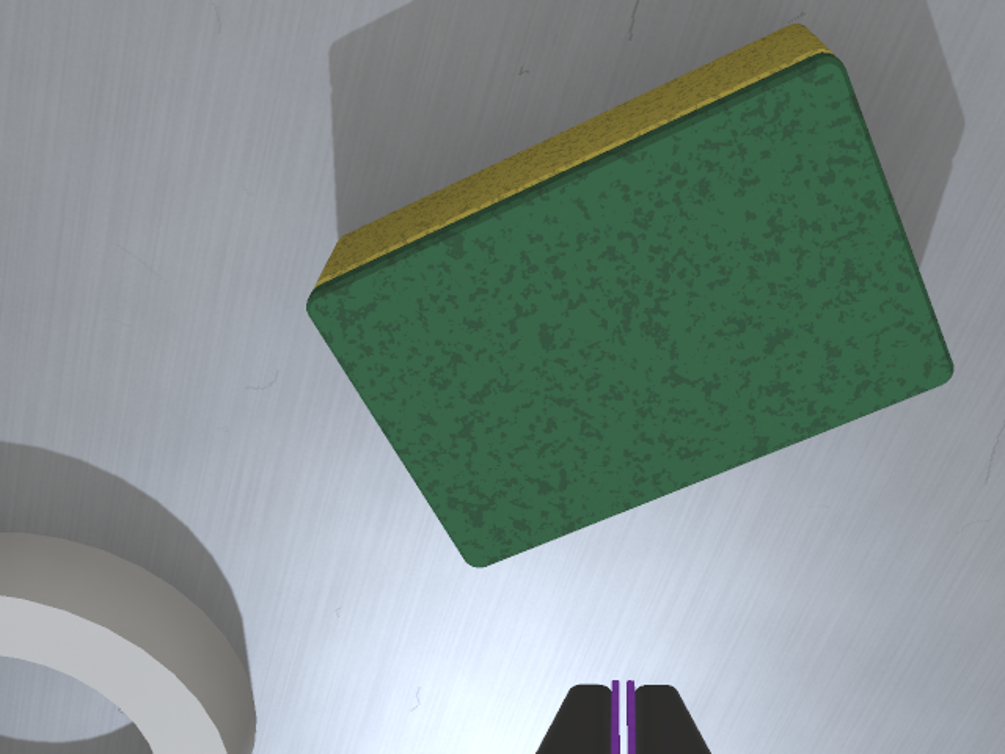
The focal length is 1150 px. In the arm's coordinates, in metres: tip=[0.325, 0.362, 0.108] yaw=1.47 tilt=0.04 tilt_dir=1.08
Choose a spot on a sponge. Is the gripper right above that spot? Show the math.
Sponge: at (636, 302)
Spot straight below the gripper: (600, 323)
Offset right in the picture ≈ 0.007 m
Offset up in the picture ≈ 0.005 m
Picture right, in the arm's axes = (cos(yaw), sin(yaw)) = (cos(1.47), sin(1.47)) = (0.101, 0.995)
Picture up, in the arm's axes = (-sin(yaw), cos(yaw)) = (-0.995, 0.101)
Move = offset right × picture right + offset up × picture up = 0.007 × (0.101, 0.995) + 0.005 × (-0.995, 0.101) = (-0.004, 0.007) m
New position = tip + move = (0.325, 0.362) + (-0.004, 0.007) = (0.321, 0.369) m
Length of the move = √((-0.004)² + 0.007²) = 0.008 m
Lined up (within 0.02 m)? 0.008 < 0.02, so yes
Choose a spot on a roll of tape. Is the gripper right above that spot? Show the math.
Roll of tape: at (85, 633)
Spot straight below the gripper: (600, 323)
Offset right in the picture ≈ -0.122 m
Offset up in the picture ≈ -0.082 m
Picture right, in the arm's axes = (cos(yaw), sin(yaw)) = (cos(1.47), sin(1.47)) = (0.101, 0.995)
Picture up, in the arm's axes = (-sin(yaw), cos(yaw)) = (-0.995, 0.101)
Move = offset right × picture right + offset up × picture up = -0.122 × (0.101, 0.995) + (-0.082) × (-0.995, 0.101) = (0.069, -0.130) m
New position = tip + move = (0.325, 0.362) + (0.069, -0.130) = (0.394, 0.232) m
Length of the move = √(0.069² + (-0.130)²) = 0.147 m
Lined up (within 0.02 m)? 0.147 ≥ 0.02, so no
